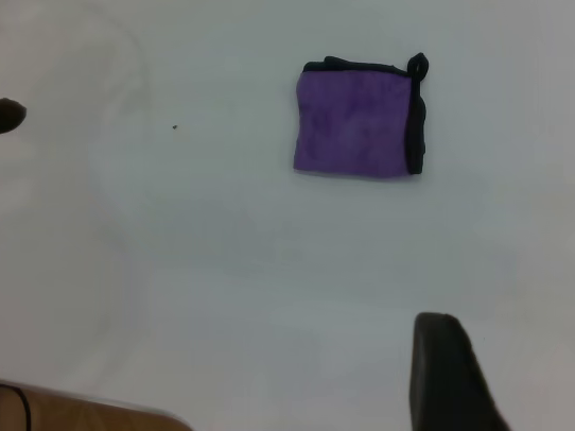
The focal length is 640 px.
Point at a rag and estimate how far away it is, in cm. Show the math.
Location: (359, 121)
Opposite edges: (298, 111), (425, 116)
Apparent size = sqrt((425 - 298)^2 + (116 - 111)^2) = 127 px
Actual size: about 11.3 cm
Distance from the camera = focal length * actual size / apparent size = 640 * 11.3 / 127 = 56.9 cm
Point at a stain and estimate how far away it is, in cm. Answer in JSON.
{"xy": [1, 115], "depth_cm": 60.4}
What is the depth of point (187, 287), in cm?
50.5
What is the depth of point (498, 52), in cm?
61.8
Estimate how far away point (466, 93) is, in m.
0.593
